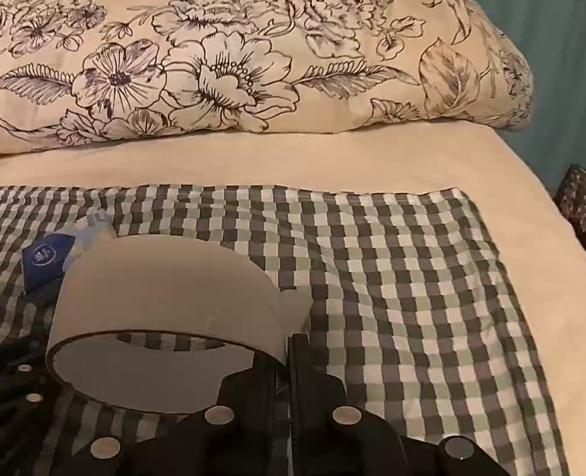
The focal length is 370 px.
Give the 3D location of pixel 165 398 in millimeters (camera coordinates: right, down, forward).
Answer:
(-53, 67, 137)

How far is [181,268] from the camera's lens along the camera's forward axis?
0.101m

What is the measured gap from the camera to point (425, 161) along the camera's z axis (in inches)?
13.74

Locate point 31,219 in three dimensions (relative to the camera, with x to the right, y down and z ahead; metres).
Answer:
(-0.227, -0.018, 0.260)

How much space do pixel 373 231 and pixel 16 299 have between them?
0.260m

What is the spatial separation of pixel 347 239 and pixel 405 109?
0.215 m

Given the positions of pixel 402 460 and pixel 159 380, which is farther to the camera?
pixel 159 380

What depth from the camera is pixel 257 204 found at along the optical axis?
0.876 feet

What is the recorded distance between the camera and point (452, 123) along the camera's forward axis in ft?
1.419

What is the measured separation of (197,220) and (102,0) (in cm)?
33.0

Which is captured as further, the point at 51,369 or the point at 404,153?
the point at 404,153

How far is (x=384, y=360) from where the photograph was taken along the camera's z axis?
18.0 cm

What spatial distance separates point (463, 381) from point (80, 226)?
0.858 feet

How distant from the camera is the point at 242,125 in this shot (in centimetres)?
36.8

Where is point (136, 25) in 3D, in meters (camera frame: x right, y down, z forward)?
(-0.166, -0.232, 0.321)

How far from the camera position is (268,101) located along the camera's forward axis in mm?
351

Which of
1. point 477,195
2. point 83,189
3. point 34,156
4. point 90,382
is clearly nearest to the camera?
point 90,382

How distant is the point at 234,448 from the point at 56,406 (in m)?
0.146

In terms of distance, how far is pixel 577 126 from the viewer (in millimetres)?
1082

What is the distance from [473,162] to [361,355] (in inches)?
11.00

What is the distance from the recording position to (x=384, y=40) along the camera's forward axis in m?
0.363

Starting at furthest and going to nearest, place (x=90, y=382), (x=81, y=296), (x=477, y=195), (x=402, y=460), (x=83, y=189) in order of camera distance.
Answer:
(x=477, y=195)
(x=83, y=189)
(x=90, y=382)
(x=81, y=296)
(x=402, y=460)

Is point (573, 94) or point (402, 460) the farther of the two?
point (573, 94)
